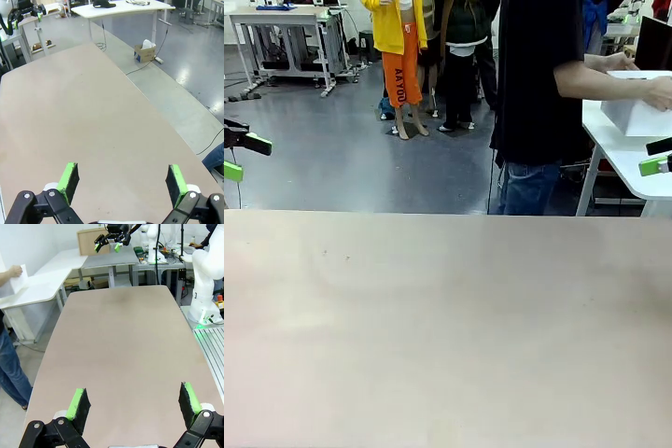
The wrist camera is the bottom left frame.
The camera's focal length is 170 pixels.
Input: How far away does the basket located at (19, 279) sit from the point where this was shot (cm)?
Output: Roughly 123.7 cm.
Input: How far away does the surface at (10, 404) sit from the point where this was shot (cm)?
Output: Roughly 148.0 cm.
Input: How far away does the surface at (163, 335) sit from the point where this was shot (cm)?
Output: Roughly 65.4 cm.
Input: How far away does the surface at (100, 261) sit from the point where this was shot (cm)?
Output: Roughly 182.7 cm.
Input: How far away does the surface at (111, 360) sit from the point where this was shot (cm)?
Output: Roughly 58.4 cm.
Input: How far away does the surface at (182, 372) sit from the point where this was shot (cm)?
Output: Roughly 50.8 cm.
